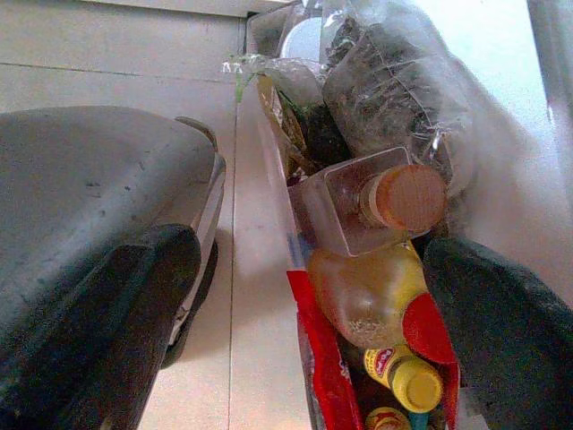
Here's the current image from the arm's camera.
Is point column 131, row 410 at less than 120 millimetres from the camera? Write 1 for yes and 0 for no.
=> 1
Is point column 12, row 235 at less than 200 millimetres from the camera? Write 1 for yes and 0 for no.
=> 1
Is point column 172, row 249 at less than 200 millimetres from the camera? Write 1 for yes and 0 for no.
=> 1
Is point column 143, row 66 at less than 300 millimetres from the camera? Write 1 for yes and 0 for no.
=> 0
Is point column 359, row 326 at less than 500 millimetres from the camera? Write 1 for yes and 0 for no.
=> 1
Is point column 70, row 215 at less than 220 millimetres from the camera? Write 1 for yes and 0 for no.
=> 1
